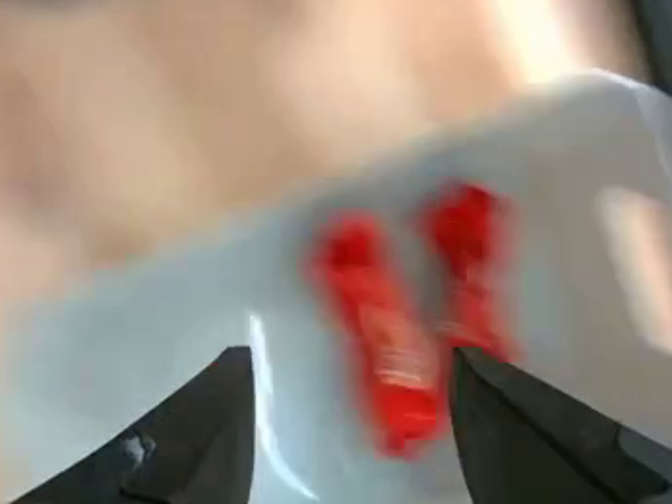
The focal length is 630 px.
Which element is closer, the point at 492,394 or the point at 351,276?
the point at 492,394

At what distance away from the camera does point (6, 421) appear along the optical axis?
0.215 meters

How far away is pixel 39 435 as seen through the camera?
0.715 ft

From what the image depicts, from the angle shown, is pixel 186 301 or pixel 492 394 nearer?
pixel 492 394

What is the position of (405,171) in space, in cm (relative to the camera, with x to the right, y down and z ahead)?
(2.6, -3.1, 24.5)

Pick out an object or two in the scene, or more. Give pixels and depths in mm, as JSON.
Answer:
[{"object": "white bin", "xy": [622, 316], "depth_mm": 225}]

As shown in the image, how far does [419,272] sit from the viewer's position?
0.798 ft

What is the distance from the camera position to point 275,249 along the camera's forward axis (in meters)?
0.232

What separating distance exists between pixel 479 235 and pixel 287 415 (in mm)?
98

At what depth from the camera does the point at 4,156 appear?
21.2 centimetres

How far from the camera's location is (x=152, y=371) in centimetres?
22.5

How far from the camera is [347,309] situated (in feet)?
0.757

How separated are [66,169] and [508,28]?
17.6cm

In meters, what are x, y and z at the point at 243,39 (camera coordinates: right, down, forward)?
(-0.034, -0.077, 0.230)

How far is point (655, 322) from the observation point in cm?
21.6

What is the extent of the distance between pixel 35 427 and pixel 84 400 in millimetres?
19

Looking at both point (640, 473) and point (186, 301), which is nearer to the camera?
point (640, 473)

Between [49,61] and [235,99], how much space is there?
65 mm
